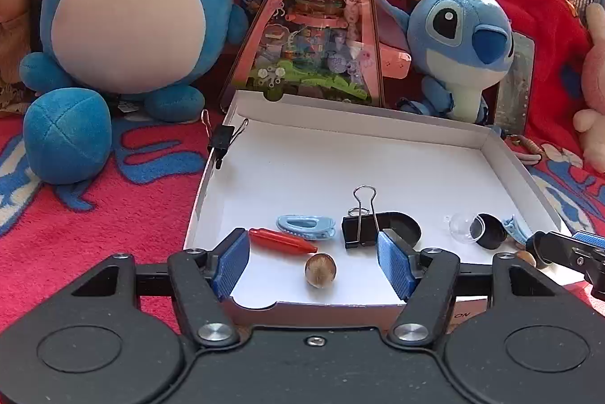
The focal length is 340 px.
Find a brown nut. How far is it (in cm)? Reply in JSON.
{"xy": [321, 268], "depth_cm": 18.8}
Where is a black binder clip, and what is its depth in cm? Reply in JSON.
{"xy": [224, 135], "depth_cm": 25.1}
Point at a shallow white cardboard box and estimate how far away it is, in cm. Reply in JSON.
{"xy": [301, 155], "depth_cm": 30.7}
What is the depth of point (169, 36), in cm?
26.2
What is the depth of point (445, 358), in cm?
5.0
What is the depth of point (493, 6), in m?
0.32
